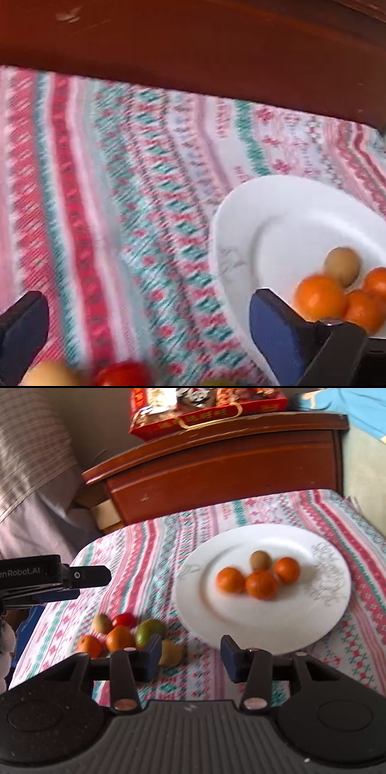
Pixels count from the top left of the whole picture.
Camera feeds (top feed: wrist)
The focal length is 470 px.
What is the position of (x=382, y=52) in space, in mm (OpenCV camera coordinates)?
(190, -138, 429)

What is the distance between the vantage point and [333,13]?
37.7cm

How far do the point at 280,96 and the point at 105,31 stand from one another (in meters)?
0.180

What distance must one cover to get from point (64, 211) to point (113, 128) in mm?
92

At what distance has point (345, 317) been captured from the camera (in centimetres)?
27.8

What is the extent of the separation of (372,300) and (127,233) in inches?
6.31

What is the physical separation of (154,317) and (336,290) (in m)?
0.111

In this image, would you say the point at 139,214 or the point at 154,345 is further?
the point at 139,214

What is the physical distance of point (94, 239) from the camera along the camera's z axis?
268mm

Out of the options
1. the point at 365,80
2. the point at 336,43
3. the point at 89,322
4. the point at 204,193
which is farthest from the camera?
the point at 365,80

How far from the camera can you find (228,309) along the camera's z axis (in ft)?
0.825

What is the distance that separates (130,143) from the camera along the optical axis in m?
0.342

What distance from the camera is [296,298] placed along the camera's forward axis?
0.278 m

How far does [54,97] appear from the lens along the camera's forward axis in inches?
12.85

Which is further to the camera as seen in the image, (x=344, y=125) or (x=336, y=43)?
(x=344, y=125)

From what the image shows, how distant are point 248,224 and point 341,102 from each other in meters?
0.219

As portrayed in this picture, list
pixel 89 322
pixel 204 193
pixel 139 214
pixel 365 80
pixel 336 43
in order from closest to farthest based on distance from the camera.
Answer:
pixel 89 322
pixel 139 214
pixel 204 193
pixel 336 43
pixel 365 80

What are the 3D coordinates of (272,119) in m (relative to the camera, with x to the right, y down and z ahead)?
(0.074, -0.067, 0.430)

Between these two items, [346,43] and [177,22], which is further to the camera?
[346,43]

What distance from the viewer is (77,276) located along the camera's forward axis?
9.65 inches

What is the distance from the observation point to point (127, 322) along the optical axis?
239 millimetres

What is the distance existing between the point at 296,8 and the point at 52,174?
0.237 metres

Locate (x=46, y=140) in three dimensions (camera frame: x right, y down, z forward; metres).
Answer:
(-0.099, -0.036, 0.310)
